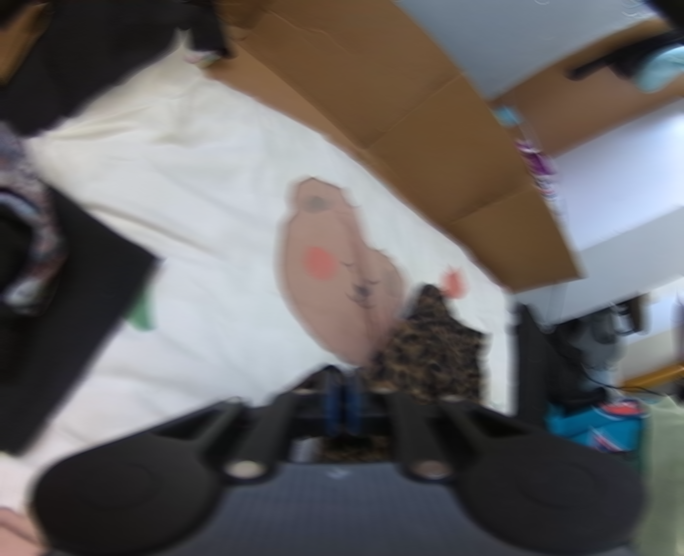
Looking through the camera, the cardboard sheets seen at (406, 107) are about 420 millimeters away.
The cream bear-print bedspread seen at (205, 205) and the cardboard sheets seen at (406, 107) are 353 millimeters apart.
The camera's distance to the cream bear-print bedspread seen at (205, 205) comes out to 248 millimeters.
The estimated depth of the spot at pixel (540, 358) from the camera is 612 millimeters.
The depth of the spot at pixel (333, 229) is 339 millimeters.
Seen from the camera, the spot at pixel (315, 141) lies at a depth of 363 millimeters.
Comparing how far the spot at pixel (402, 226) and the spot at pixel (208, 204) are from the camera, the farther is the spot at pixel (402, 226).
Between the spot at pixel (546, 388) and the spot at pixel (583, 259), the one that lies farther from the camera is the spot at pixel (546, 388).
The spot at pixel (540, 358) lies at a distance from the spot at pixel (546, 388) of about 90 millimeters.
